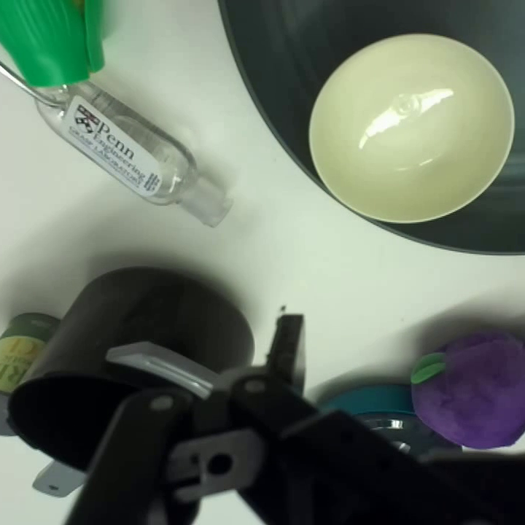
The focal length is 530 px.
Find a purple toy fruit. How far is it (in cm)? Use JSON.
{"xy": [483, 390], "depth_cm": 32.8}
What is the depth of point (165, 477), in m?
0.090
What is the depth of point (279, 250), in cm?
31.4
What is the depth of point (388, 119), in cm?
23.4
